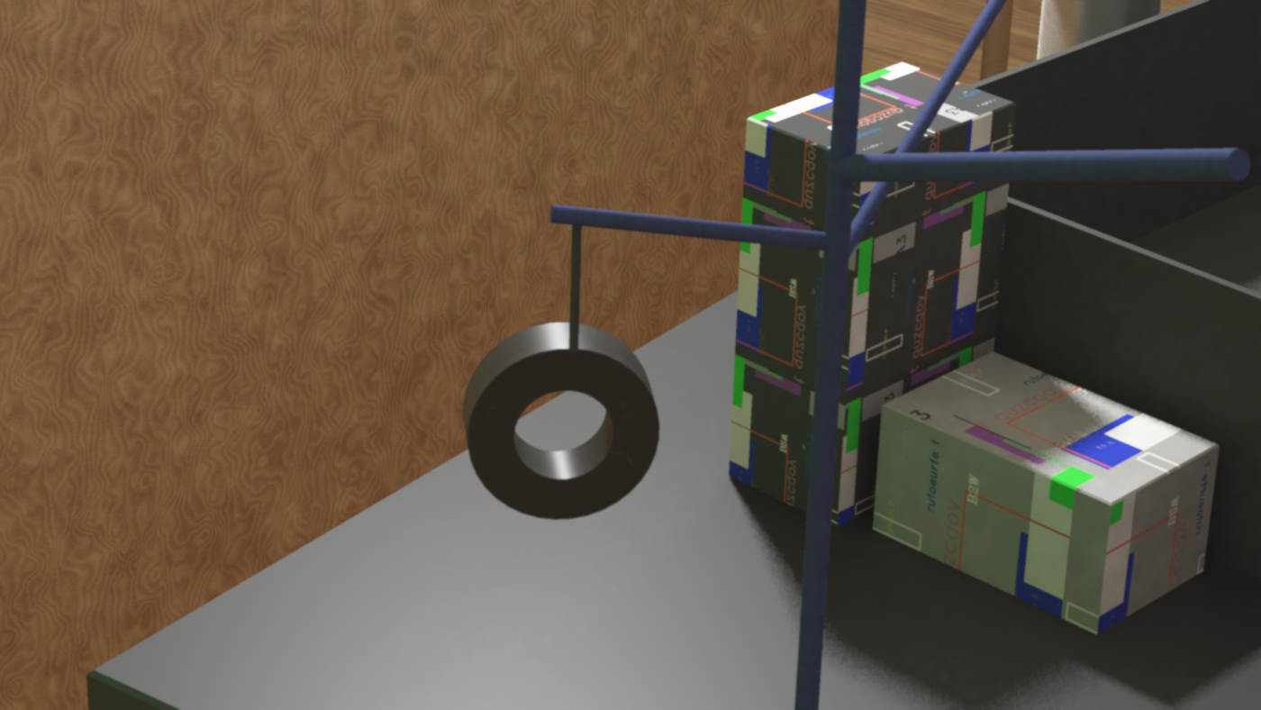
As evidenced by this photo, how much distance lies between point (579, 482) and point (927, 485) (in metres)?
0.283

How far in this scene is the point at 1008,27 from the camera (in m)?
3.239

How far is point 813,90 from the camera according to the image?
198.9cm

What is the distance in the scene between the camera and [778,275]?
49.62 inches

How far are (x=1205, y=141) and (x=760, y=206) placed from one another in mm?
394

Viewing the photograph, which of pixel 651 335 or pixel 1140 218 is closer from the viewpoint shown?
pixel 1140 218

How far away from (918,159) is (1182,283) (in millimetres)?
340

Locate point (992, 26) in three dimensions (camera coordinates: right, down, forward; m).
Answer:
(0.378, -0.343, 3.237)

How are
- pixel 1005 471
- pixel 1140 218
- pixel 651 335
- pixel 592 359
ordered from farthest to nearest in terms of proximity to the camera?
pixel 651 335 > pixel 1140 218 > pixel 1005 471 > pixel 592 359

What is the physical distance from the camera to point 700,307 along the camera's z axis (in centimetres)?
194.8

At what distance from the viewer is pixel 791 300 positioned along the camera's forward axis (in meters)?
1.259

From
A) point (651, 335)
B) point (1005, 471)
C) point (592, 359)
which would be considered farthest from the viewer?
point (651, 335)

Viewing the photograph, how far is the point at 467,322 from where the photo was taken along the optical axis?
1.739m

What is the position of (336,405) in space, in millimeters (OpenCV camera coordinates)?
(-157, 27, 1659)

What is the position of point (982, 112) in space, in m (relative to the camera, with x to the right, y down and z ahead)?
(0.143, -0.099, 1.259)

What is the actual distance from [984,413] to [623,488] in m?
0.284

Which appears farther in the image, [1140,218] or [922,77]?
[1140,218]

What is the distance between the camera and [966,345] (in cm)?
130.4

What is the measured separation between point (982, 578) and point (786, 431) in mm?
104

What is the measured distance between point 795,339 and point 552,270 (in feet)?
1.788

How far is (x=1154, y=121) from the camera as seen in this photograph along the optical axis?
60.04 inches

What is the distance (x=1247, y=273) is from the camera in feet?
4.977
